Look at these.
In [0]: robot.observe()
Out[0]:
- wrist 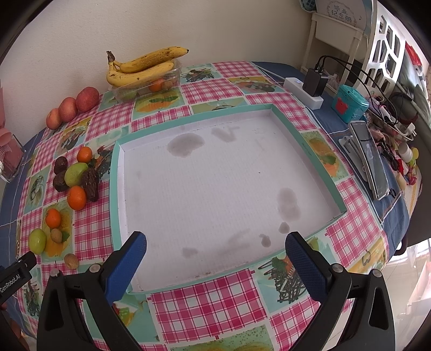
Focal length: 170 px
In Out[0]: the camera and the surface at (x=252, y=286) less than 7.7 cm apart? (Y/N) N.
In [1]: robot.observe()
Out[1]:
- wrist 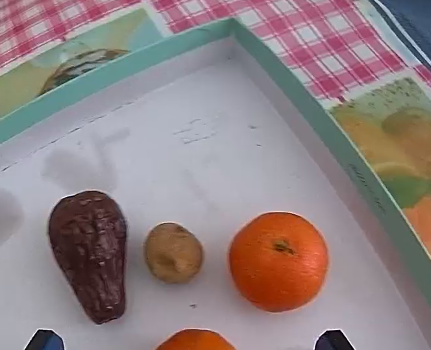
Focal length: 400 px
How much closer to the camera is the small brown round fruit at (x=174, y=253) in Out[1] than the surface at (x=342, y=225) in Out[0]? 3.6 cm.
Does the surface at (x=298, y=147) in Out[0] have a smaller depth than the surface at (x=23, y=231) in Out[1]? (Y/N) N.
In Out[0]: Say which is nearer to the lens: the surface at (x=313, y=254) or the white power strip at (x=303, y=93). The surface at (x=313, y=254).
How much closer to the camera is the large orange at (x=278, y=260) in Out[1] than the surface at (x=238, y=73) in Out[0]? 25.1 cm.
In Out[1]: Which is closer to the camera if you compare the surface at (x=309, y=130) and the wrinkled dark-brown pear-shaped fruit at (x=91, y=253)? The wrinkled dark-brown pear-shaped fruit at (x=91, y=253).
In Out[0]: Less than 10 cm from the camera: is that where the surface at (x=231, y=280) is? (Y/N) N.
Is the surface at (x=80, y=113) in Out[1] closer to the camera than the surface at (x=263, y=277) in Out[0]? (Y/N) N.
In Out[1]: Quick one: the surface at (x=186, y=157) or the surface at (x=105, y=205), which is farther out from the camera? The surface at (x=186, y=157).
